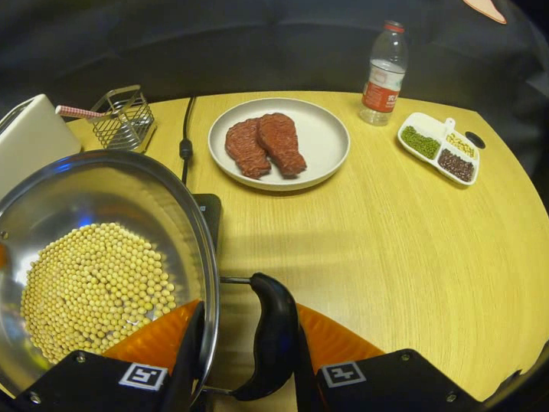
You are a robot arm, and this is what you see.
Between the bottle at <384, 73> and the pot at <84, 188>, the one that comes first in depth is the pot.
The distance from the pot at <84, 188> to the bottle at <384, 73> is 44.6 cm.
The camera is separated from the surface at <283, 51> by 39.2 cm.
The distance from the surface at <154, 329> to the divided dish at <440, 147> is 47.0 cm.
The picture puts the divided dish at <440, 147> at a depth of 34.7 cm.
